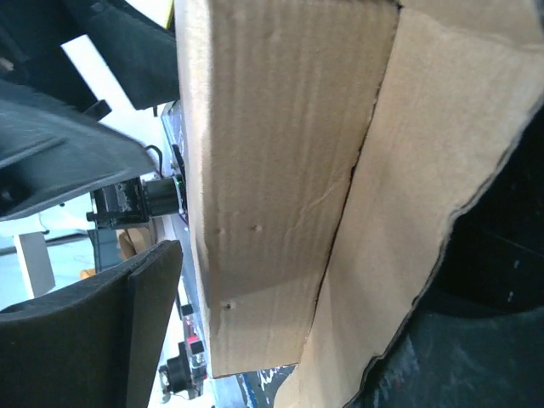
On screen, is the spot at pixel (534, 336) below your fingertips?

Yes.

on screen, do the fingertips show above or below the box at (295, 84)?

In the image, the fingertips are below the box at (295, 84).

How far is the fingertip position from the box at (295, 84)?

9.4 centimetres from the fingertips.

